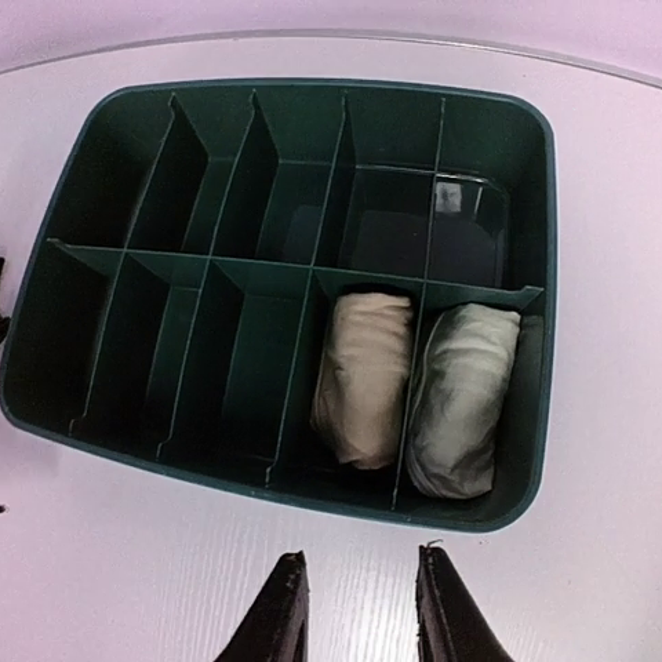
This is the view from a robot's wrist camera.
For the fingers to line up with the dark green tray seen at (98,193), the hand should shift 18.8 cm left.
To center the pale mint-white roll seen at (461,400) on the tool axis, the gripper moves 5.3 cm right and 5.2 cm down.
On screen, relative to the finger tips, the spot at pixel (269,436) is higher.
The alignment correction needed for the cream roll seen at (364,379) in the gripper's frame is 0.3 cm right and 4.3 cm down.
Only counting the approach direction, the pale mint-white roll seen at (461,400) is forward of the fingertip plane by 14.0 cm.
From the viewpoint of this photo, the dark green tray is 29.7 cm away.
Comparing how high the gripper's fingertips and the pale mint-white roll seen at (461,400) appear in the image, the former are lower.
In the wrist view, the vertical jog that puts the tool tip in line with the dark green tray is 4.6 cm up.
